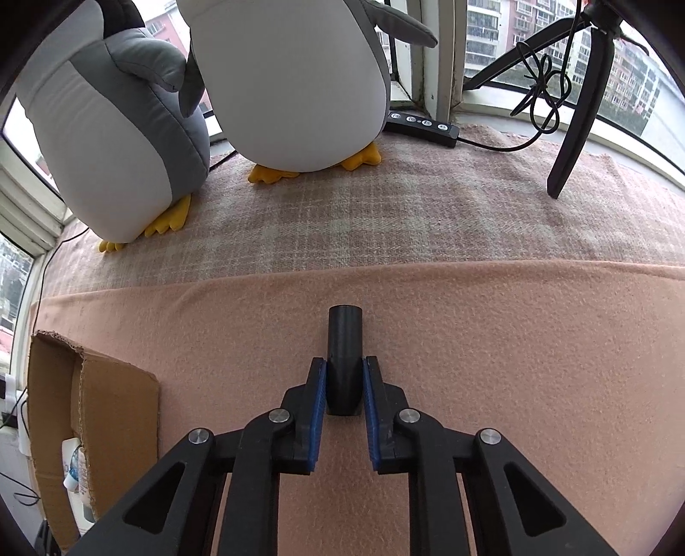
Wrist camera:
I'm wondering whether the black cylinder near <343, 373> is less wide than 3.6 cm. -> yes
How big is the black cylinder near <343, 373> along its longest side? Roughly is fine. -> 5 cm.
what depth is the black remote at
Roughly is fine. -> The depth is 18 cm.
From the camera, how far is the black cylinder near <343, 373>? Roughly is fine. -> It's about 11 cm away.
